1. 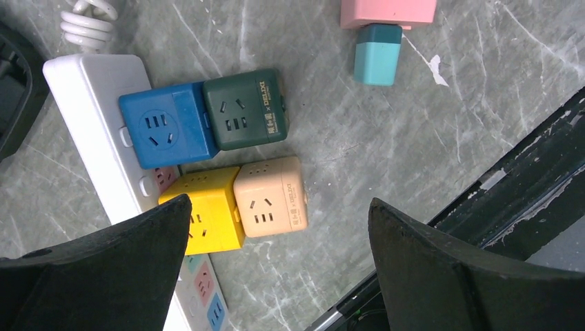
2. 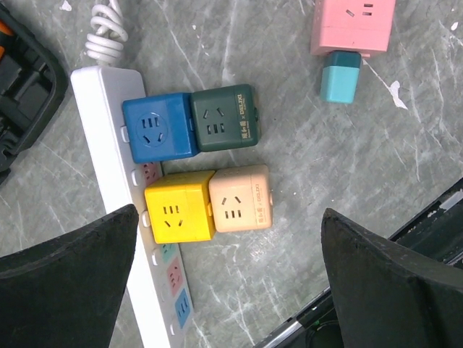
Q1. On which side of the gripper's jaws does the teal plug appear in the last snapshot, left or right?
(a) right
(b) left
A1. a

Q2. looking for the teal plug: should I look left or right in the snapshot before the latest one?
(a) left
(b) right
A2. b

